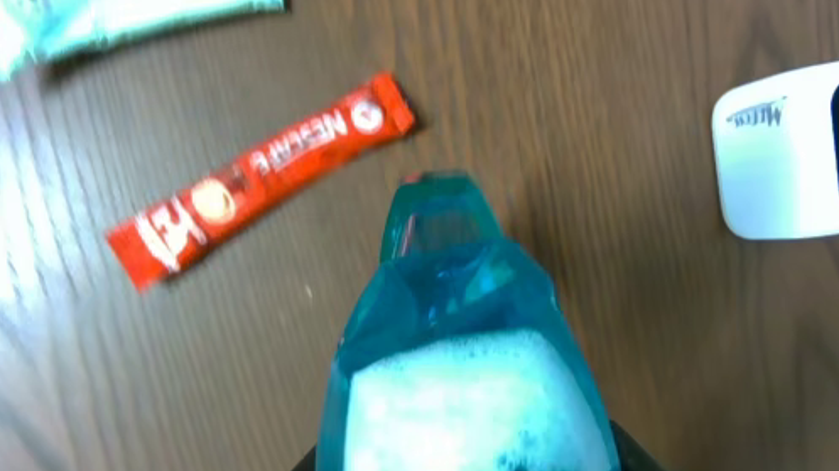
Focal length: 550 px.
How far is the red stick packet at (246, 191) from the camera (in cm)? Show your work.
Actual size ≈ 15.2 cm
Edges: (121, 264), (403, 101)
Size in the image = √((403 − 121)² + (264 − 101)²) = 326 px
Distance from the camera = focal length × actual size ÷ size in the image = 550 × 15.2 ÷ 326 = 25.6 cm
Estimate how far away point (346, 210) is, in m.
0.28
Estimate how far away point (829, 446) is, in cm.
36.6
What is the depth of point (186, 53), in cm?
25.5
